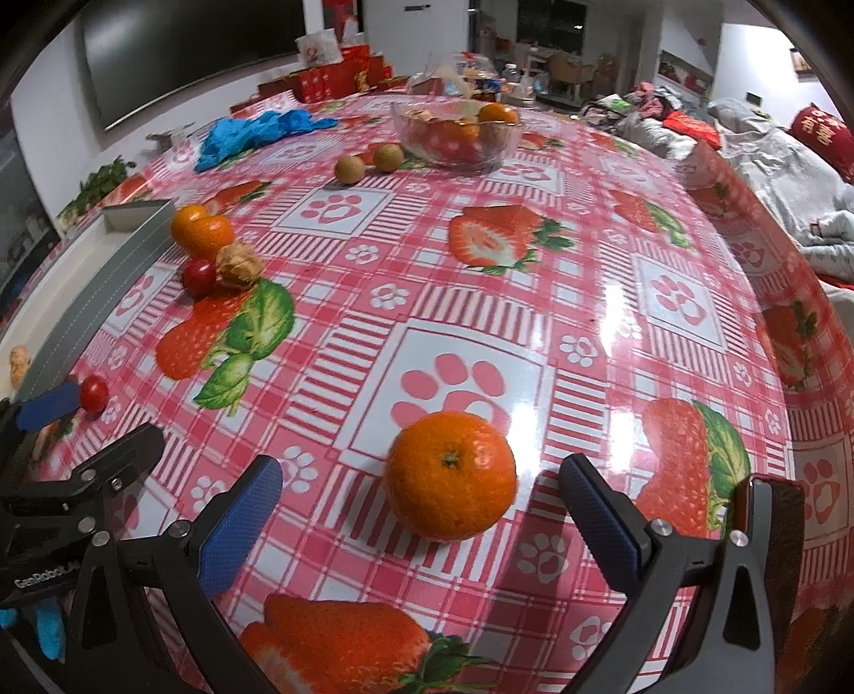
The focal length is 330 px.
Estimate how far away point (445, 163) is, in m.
0.250
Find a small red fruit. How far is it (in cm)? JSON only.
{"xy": [200, 273], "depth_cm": 15.8}
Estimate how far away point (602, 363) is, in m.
0.137
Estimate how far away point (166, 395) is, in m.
0.131
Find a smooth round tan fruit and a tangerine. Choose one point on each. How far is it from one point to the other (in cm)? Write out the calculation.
Smooth round tan fruit: pixel (351, 167), depth ≈ 22.2 cm
Tangerine: pixel (449, 466), depth ≈ 7.9 cm
Difference across the image ≈ 19.1 cm
Depth difference = 22.2 − 7.9 = 14.3 cm
Straight-line distance = √(difference across the image² + depth difference²) = √(19.1² + 14.3²) = 23.9 cm
